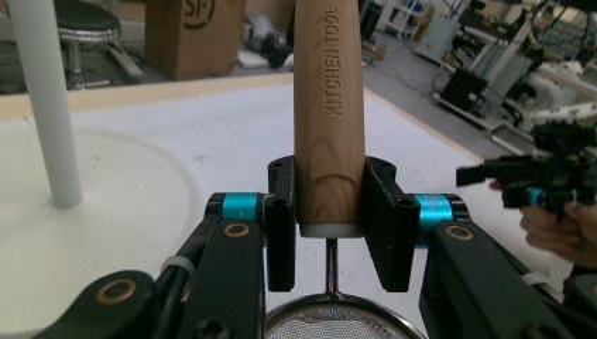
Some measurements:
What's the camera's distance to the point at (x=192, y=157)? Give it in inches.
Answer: Looks like 13.8 inches.
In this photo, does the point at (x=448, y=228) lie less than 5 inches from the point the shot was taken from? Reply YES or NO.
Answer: YES.
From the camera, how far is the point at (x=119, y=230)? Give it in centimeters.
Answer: Approximately 23.8 centimeters.
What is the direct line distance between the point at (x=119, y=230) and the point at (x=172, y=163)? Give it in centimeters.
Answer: I'd say 9.6 centimeters.
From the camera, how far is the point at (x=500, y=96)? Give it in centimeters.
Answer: Roughly 303.7 centimeters.
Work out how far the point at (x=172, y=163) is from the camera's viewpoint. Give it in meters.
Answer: Estimated at 0.316 meters.
